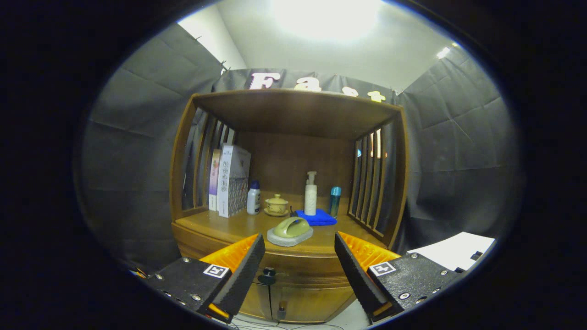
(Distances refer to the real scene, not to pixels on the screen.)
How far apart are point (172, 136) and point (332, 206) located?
1066mm

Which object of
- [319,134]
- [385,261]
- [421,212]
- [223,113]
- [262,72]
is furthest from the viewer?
[262,72]

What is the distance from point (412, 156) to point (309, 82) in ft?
3.403

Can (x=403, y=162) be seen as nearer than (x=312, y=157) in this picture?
Yes

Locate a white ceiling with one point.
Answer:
(367, 59)

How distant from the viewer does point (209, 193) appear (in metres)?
0.442

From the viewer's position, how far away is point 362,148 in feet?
1.691

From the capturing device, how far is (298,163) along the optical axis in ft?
2.030

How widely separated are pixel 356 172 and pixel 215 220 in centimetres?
54.0

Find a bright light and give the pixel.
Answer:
(325, 18)

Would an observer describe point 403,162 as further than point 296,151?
No

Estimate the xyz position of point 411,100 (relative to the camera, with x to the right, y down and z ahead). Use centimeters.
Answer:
(101.9, -73.1, 90.1)

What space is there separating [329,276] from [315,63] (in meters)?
2.421

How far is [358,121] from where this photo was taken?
39.5 centimetres

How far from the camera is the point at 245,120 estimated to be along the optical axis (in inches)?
18.29

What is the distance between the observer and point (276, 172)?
61.8 cm

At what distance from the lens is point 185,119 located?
28.2 cm

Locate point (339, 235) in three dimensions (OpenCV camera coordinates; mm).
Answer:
(40, 73, 132)

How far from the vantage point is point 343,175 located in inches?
24.16

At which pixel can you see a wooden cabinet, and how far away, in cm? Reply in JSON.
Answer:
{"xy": [293, 114], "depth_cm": 40.4}
